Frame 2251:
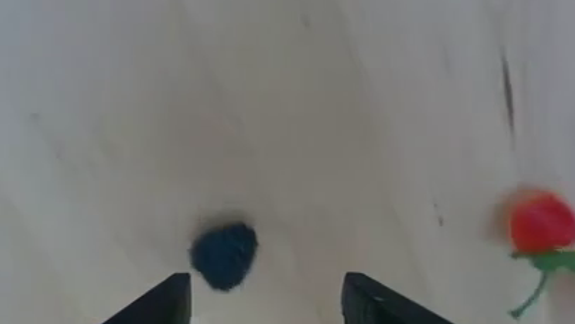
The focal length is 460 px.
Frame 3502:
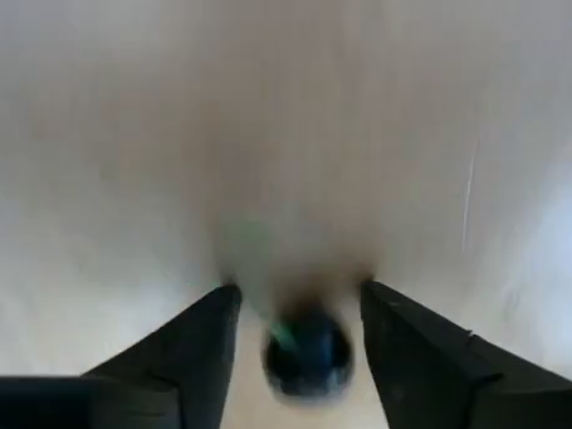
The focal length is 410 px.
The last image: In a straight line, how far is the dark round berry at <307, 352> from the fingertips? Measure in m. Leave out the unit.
0.020

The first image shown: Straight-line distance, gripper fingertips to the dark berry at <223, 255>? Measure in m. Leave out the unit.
0.084

